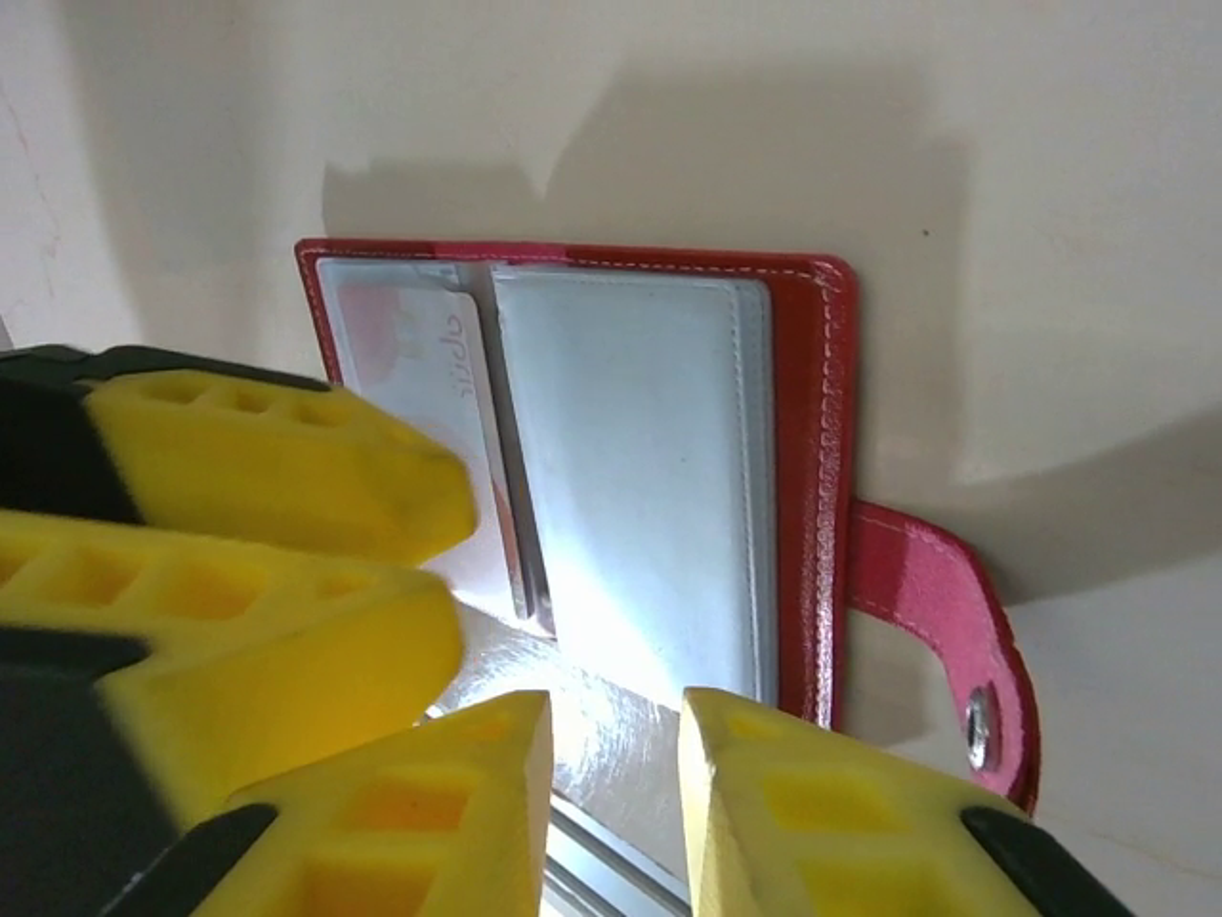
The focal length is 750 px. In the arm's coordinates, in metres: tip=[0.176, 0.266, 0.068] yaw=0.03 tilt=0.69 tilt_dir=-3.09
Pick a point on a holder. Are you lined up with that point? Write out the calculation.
Holder: pixel (573, 440)
Going straight down, the gripper lands at: (805, 552)
Offset right in the picture ~ -0.052 m
Offset up in the picture ~ 0.005 m
Picture right, in the arm's axes = (cos(yaw), sin(yaw)) = (cos(0.03), sin(0.03)) = (1.000, 0.030)
Picture up, in the arm's axes = (-sin(yaw), cos(yaw)) = (-0.030, 1.000)
Move = offset right * picture right + offset up * picture up = -0.052 * (1.000, 0.030) + 0.005 * (-0.030, 1.000) = (-0.052, 0.003) m
Goal = tip + move = (0.176, 0.266) + (-0.052, 0.003) = (0.124, 0.269) m
Length of the move = sqrt((-0.052)**2 + 0.003**2) = 0.052 m
Lined up (within 0.02 m)? 0.052 >= 0.02, so no
